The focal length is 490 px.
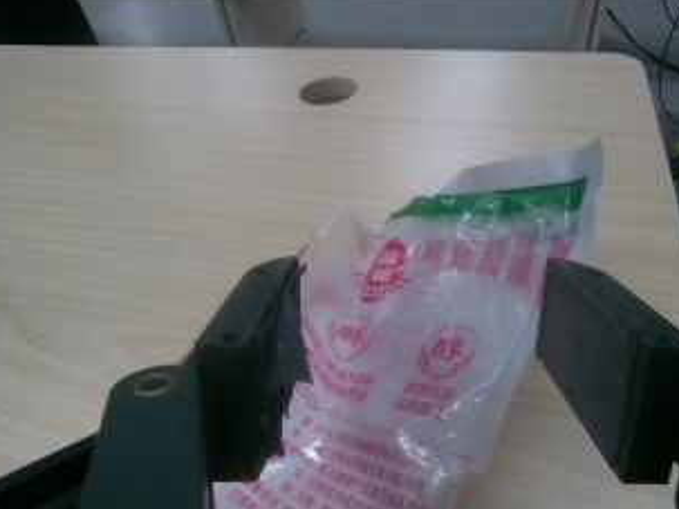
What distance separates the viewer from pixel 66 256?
30.9 centimetres

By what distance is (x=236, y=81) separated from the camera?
1.503 feet

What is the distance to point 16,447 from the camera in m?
0.220

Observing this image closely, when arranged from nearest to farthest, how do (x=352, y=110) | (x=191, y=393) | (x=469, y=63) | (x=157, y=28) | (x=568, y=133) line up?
(x=191, y=393)
(x=568, y=133)
(x=352, y=110)
(x=469, y=63)
(x=157, y=28)

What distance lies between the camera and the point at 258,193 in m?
0.329

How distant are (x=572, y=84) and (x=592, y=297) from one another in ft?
1.188

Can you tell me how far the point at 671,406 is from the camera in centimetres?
6.8

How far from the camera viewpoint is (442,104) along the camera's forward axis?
38.1cm

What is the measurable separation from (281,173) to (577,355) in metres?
0.279

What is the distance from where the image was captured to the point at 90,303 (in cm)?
27.6

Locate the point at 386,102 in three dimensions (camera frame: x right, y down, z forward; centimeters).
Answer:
(3.9, -12.4, 39.6)

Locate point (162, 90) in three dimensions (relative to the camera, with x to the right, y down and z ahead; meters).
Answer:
(-0.163, -0.151, 0.464)

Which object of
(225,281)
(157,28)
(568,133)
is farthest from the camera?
(157,28)

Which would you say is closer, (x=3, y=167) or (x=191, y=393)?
(x=191, y=393)

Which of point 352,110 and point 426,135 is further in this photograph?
point 352,110

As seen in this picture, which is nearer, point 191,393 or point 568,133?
point 191,393

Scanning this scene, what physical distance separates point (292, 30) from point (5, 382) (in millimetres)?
2067

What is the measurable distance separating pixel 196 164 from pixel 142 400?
0.321m

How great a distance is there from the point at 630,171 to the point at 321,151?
20.8 cm

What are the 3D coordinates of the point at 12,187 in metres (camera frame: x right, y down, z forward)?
(-0.240, -0.049, 0.375)

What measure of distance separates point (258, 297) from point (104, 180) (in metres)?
0.328

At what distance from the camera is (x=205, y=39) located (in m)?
2.197

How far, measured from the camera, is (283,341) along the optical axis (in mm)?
83
